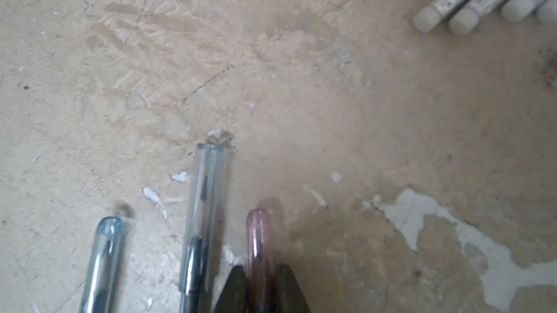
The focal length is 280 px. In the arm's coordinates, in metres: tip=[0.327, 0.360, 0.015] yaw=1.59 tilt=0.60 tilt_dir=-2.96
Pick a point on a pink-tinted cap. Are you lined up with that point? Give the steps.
Pink-tinted cap: at (257, 232)
Going straight down, the gripper lands at: (260, 282)
Error right in the image ≈ -0.001 m
Error up in the image ≈ 0.015 m
Image right, in the arm's axes = (cos(yaw), sin(yaw)) = (cos(1.59), sin(1.59)) = (-0.019, 1.000)
Image up, in the arm's axes = (-sin(yaw), cos(yaw)) = (-1.000, -0.019)
Move = error right · image right + error up · image up = -0.001 · (-0.019, 1.000) + 0.015 · (-1.000, -0.019) = (-0.015, -0.001) m
Goal = tip + move = (0.327, 0.360) + (-0.015, -0.001) = (0.312, 0.359) m
Length of the move = √((-0.015)² + (-0.001)²) = 0.015 m
Lined up (within 0.02 m)? 0.015 < 0.02, so yes
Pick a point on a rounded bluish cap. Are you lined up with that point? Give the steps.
Rounded bluish cap: at (104, 254)
Going straight down, the gripper lands at: (260, 282)
Error right in the image ≈ -0.056 m
Error up in the image ≈ 0.007 m
Image right, in the arm's axes = (cos(yaw), sin(yaw)) = (cos(1.59), sin(1.59)) = (-0.019, 1.000)
Image up, in the arm's axes = (-sin(yaw), cos(yaw)) = (-1.000, -0.019)
Move = error right · image right + error up · image up = -0.056 · (-0.019, 1.000) + 0.007 · (-1.000, -0.019) = (-0.006, -0.056) m
Goal = tip + move = (0.327, 0.360) + (-0.006, -0.056) = (0.321, 0.304) m
Length of the move = √((-0.006)² + (-0.056)²) = 0.056 m
Lined up (within 0.02 m)? 0.056 ≥ 0.02, so no
